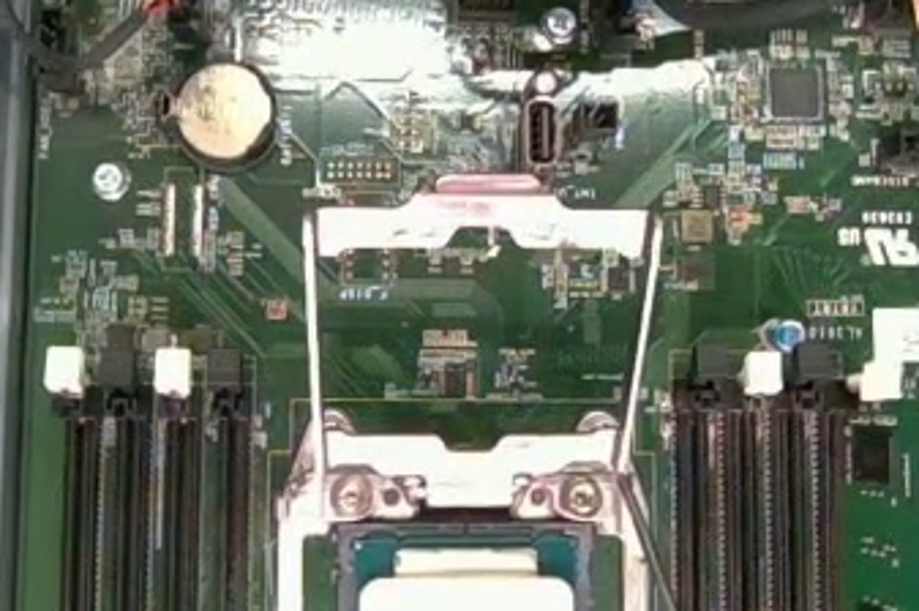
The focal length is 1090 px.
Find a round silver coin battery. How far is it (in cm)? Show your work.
Position in the image: (222, 113)
Edge pixels: (187, 77), (264, 154)
Span in pixels = √((264 - 187)² + (154 - 77)²) = 109 px
Physical span ≈ 2.3 cm
Distance from the camera = focal length × physical span / span in pixels = 1090 × 2.3 / 109 = 23.0 cm
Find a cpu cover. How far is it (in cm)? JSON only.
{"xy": [486, 208], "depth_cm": 22.5}
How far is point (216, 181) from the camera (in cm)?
22.7
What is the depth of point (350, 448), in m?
0.221
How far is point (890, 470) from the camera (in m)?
0.207
